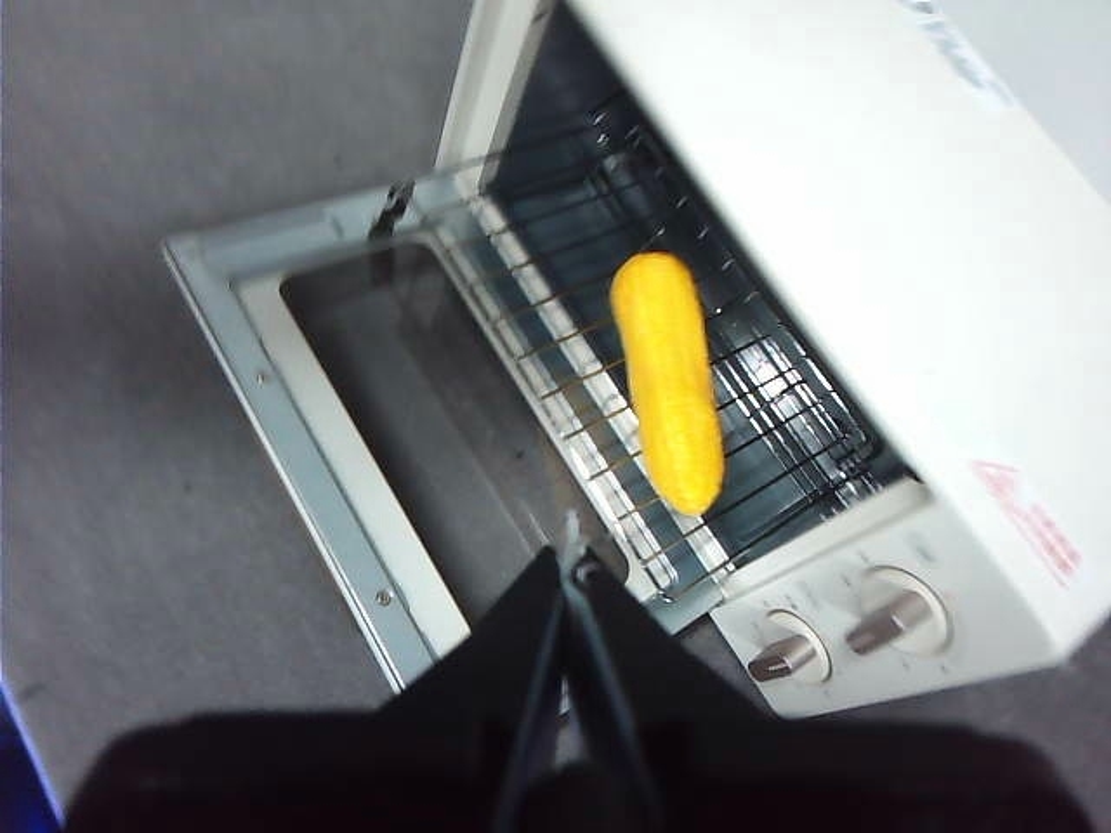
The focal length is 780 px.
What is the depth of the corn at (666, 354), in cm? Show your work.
True size ≈ 12.9 cm
Edge pixels: (646, 254), (698, 514)
Size in the image = √((698 - 646)² + (514 - 254)²) = 265 px
Distance from the camera = focal length × true size / size in the image = 780 × 12.9 / 265 = 38.0 cm
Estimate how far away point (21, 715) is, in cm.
32.5
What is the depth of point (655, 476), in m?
0.37
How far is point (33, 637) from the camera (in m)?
0.34
